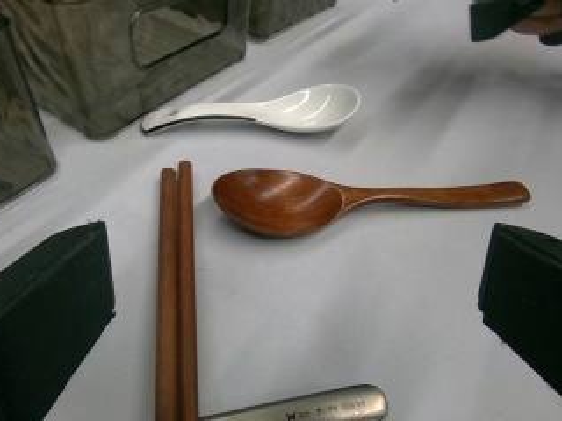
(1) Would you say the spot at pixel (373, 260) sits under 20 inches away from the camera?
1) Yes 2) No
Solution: 1
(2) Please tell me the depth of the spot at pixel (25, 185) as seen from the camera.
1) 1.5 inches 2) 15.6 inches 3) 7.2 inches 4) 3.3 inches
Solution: 3
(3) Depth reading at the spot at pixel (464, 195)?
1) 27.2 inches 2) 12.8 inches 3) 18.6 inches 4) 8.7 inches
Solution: 4
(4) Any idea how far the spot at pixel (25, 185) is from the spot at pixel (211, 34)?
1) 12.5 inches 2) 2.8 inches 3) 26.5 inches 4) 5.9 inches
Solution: 4
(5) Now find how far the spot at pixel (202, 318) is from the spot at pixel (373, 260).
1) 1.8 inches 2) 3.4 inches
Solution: 2
